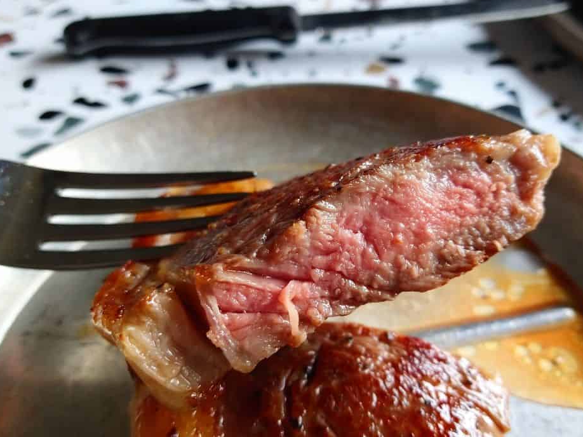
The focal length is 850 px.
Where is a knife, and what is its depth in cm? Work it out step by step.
Location: (273, 23)
Endpoints: (63, 38), (566, 4)
Size in the image = √((566 − 63)² + (38 − 4)²) = 504 px
Physical size ≈ 17.9 cm
Distance = focal length × physical size / size in the image = 850 × 17.9 / 504 = 30.2 cm
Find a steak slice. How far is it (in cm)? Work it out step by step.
Location: (337, 245)
Endpoints: (101, 329), (558, 157)
Size in the image = √((558 − 101)² + (329 − 157)²) = 488 px
Physical size ≈ 10.3 cm
Distance = focal length × physical size / size in the image = 850 × 10.3 / 488 = 17.9 cm
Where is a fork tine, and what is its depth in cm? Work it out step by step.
Location: (141, 179)
Endpoints: (53, 181), (254, 176)
Size in the image = √((254 − 53)² + (181 − 176)²) = 201 px
Physical size ≈ 5.2 cm
Distance = focal length × physical size / size in the image = 850 × 5.2 / 201 = 22.0 cm
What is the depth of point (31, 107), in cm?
28.3
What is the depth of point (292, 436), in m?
0.180
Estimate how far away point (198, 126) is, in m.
0.257
